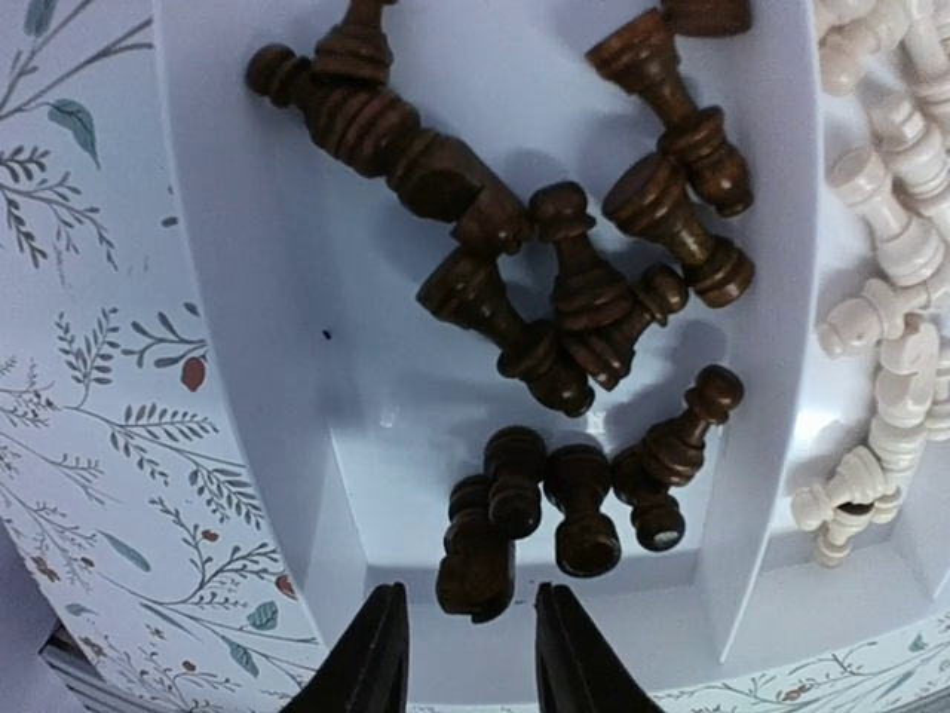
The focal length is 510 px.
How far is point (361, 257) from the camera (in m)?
0.106
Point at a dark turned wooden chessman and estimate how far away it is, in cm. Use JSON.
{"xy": [463, 293], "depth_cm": 9.3}
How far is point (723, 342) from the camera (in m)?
0.107
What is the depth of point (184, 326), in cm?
11.7
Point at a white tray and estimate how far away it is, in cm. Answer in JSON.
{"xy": [367, 404], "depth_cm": 12.0}
